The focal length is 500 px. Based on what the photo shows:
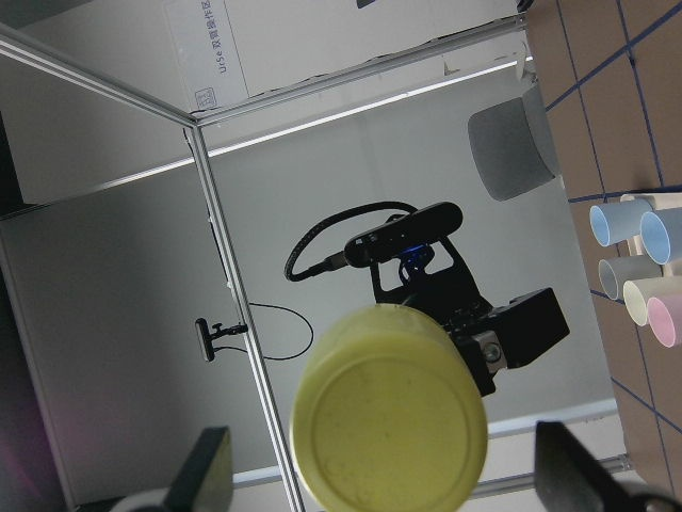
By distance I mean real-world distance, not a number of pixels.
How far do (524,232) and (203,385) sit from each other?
6.081 feet

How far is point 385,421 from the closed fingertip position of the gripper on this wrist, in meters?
0.007

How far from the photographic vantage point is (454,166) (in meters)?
2.423

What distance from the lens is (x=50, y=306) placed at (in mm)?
2809

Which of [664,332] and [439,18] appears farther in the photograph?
[439,18]

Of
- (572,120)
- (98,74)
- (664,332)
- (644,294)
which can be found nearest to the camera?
(664,332)

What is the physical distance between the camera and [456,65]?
7.824ft

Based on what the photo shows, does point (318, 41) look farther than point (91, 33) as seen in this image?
No

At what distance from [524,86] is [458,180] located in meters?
0.530

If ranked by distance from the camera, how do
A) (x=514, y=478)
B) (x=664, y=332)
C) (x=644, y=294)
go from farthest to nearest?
(x=514, y=478) > (x=644, y=294) > (x=664, y=332)

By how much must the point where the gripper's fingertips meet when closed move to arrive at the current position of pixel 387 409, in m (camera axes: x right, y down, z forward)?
(0.003, -0.006, 0.006)

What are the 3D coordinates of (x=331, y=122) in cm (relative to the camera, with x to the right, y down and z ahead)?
(-5.7, -67.8, 251.0)

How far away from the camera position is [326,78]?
1305 mm

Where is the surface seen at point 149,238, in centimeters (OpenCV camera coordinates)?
(-104.7, -9.6, 268.3)

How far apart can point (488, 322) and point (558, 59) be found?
1.041 m

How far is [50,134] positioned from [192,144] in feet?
6.146

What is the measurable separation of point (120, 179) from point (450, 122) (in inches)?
69.28

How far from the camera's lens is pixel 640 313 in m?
0.813

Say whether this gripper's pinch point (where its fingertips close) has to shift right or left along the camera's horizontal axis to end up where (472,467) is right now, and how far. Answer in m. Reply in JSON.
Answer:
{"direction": "right", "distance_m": 0.031}

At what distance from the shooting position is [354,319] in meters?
0.202

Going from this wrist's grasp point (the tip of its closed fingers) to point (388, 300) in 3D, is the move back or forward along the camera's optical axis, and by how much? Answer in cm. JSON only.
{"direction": "forward", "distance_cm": 18.5}

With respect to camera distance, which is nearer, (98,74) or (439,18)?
(98,74)

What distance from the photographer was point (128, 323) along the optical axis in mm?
2736

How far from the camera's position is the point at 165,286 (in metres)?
2.686

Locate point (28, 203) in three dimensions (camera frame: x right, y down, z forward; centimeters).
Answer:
(-177.8, -29.8, 278.8)

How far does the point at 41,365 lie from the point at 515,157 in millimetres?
2771

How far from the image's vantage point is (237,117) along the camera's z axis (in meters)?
1.382
